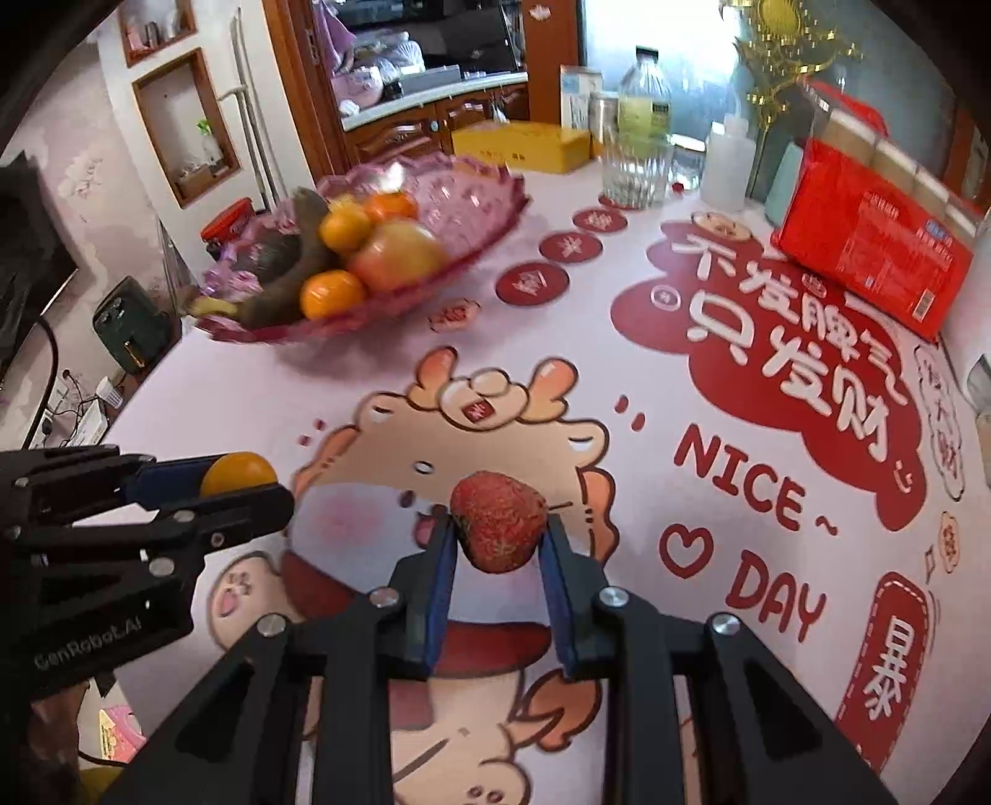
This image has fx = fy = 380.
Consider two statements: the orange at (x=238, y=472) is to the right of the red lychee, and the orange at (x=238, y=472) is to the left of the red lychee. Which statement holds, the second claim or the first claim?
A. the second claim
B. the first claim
A. the second claim
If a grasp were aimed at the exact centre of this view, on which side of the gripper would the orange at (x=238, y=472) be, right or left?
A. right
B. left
B. left
